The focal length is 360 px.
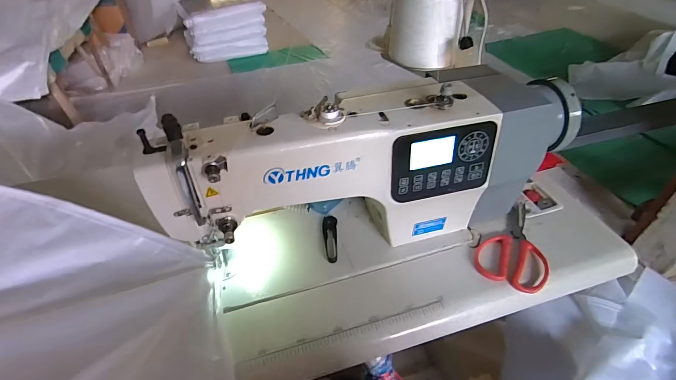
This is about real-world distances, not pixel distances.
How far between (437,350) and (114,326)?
0.941 metres

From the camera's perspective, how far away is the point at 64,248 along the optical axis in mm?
547

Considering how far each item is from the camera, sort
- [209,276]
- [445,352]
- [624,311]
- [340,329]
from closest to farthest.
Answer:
[340,329] → [209,276] → [624,311] → [445,352]

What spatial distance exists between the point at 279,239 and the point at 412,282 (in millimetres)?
231

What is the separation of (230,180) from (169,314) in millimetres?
213

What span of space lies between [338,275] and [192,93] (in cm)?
172.6

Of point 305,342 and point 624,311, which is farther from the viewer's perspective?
point 624,311

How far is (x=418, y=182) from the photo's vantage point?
1.642ft

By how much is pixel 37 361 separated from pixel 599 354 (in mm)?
849

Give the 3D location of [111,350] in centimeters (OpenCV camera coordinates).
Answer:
(-27.6, 19.5, 44.4)

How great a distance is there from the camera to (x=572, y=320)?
72.2cm

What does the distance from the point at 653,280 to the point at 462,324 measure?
550 millimetres

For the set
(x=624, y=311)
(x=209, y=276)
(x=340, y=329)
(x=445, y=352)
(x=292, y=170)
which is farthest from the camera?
(x=445, y=352)

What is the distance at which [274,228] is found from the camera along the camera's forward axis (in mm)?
638

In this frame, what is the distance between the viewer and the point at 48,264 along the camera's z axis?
536 millimetres

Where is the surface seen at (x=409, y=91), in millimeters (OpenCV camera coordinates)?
(103, -143, 526)

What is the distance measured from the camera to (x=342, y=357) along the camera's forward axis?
1.577 ft

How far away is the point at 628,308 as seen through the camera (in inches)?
28.23

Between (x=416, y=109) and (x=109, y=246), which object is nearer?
(x=416, y=109)

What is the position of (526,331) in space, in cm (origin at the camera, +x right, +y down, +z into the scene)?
(40.1, 30.2, 77.6)

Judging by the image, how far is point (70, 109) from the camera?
1.899 metres

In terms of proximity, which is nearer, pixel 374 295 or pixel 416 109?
pixel 416 109

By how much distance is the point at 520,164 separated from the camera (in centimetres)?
58.5
